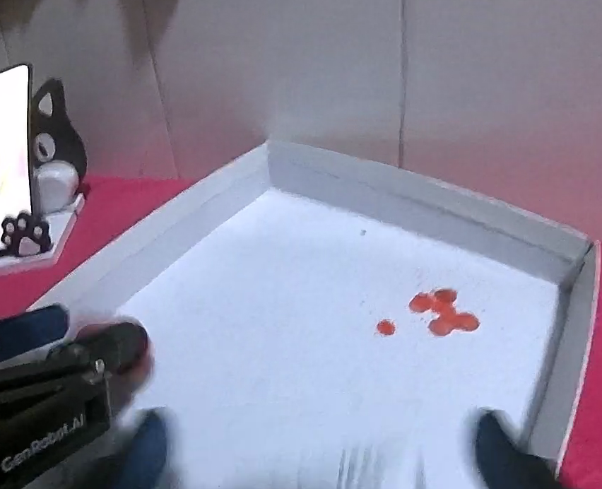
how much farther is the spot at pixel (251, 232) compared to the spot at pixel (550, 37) 89 mm.
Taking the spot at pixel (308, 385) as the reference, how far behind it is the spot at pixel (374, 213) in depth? 103 mm.
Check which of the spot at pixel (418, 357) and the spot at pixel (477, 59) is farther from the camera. The spot at pixel (477, 59).
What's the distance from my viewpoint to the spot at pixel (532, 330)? 217 mm.
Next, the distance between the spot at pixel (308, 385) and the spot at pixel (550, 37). 251 mm.
